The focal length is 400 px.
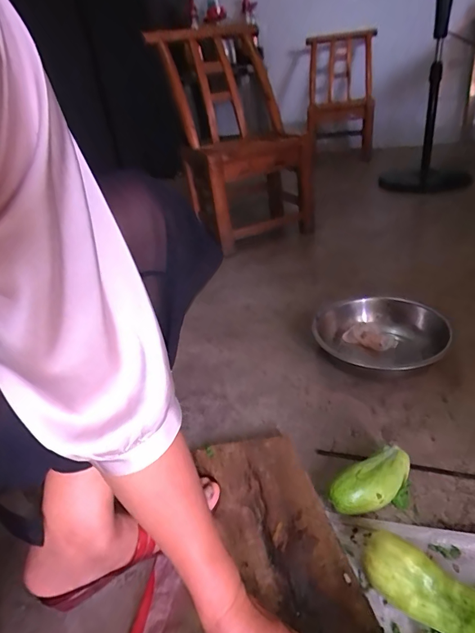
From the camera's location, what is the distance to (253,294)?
1068 millimetres

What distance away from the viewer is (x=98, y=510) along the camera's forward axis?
1.445ft

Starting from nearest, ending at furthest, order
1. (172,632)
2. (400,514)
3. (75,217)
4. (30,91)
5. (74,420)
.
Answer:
(30,91) < (75,217) < (74,420) < (172,632) < (400,514)

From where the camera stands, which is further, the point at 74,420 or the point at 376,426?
the point at 376,426

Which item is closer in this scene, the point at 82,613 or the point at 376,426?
the point at 82,613

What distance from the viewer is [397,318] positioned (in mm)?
877

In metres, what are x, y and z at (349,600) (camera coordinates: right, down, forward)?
(0.118, 0.302, 0.425)

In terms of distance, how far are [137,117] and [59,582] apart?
4.984 ft

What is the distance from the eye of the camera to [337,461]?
60.6 centimetres

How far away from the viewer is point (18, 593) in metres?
0.494

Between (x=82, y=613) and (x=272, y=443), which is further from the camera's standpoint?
(x=272, y=443)

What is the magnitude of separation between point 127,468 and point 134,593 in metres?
0.264

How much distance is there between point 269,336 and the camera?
0.905 meters

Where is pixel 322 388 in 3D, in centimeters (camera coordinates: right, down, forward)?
(15.7, 13.3, 74.2)

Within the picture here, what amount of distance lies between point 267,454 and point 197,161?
107.1 cm

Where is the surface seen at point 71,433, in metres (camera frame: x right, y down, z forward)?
(-0.128, 0.090, 0.310)

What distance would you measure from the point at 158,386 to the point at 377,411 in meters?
0.503

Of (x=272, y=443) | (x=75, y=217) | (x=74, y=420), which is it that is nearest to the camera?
(x=75, y=217)

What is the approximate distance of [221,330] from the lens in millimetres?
979

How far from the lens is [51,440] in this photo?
311 mm

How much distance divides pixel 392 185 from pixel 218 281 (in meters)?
1.109

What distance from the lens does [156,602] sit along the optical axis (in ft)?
1.516

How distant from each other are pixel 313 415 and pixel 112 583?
0.381 m
